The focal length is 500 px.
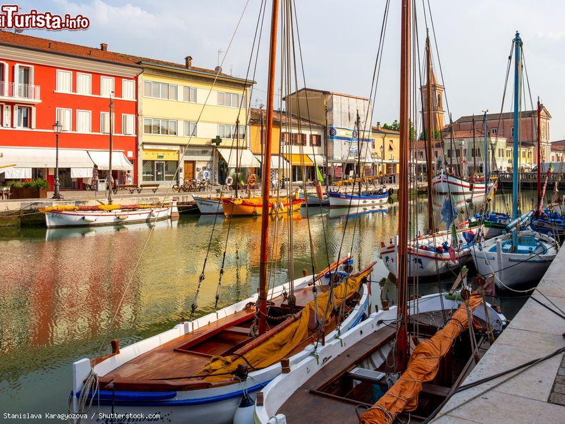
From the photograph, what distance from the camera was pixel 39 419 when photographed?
8.11 metres

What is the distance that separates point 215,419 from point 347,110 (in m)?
62.4

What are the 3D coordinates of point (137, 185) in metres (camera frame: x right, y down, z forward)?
(-11.60, -2.08, 39.88)

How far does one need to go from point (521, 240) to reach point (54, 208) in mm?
24642

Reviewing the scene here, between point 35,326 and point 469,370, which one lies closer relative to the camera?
point 469,370

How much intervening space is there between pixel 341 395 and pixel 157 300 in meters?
8.68

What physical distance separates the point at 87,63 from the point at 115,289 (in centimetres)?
2916

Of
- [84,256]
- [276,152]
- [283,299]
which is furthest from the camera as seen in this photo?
[276,152]

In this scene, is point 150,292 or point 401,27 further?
point 150,292

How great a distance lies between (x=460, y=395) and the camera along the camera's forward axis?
6.21 metres

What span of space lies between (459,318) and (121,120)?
38.4 metres

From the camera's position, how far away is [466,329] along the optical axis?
8676 mm

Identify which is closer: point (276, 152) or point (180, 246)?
point (180, 246)

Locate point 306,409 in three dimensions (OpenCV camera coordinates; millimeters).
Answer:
(322, 2625, 6664)

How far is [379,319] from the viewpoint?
9.54m

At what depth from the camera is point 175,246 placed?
24.6m

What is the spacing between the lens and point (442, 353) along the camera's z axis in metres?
7.40

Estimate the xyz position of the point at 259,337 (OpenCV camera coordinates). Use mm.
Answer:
(-374, 2054, 8153)

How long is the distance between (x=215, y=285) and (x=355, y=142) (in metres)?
49.7

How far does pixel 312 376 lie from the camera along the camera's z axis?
7.58 metres

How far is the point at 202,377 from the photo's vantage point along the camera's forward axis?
703 centimetres

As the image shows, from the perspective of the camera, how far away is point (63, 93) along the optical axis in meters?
38.5

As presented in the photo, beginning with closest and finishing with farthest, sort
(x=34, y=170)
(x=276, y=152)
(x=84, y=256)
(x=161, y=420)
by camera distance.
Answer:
(x=161, y=420)
(x=84, y=256)
(x=34, y=170)
(x=276, y=152)
